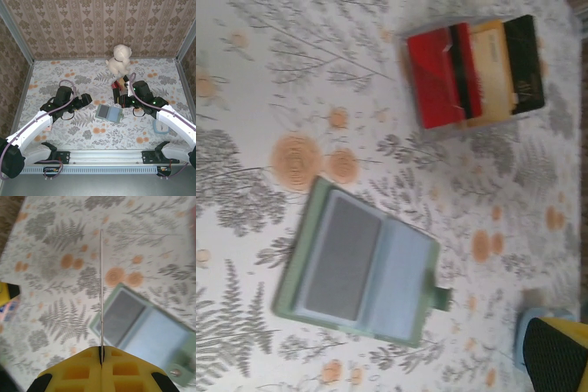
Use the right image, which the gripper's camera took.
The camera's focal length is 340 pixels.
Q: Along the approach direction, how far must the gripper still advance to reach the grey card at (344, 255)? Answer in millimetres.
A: 151 mm
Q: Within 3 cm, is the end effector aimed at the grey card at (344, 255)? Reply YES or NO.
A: NO
